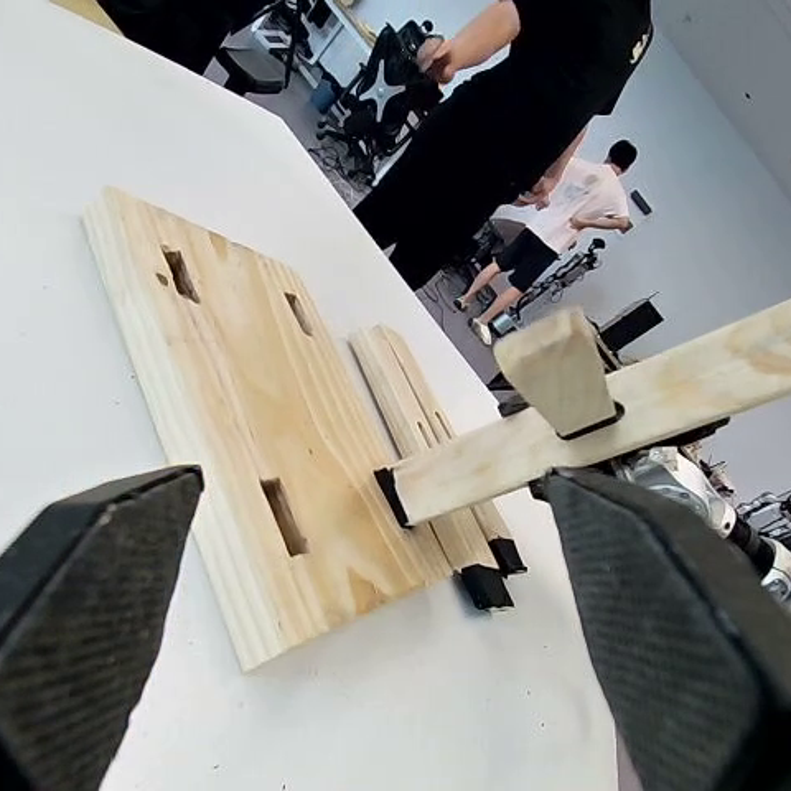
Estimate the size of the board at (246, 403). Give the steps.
Physical size ≈ 23.5 cm
Opposite edges: (155, 207), (348, 621)
Apparent size = √((348 − 155)² + (621 − 207)²) = 457 px
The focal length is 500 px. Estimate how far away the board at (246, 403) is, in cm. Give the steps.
Depth = focal length × physical size / apparent size = 500 × 23.5 / 457 = 25.7 cm
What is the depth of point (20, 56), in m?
0.296
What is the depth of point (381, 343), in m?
0.400
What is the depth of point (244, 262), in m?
0.308
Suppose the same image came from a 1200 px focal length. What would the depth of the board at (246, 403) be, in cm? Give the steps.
Depth = focal length × physical size / apparent size = 1200 × 23.5 / 457 = 61.7 cm
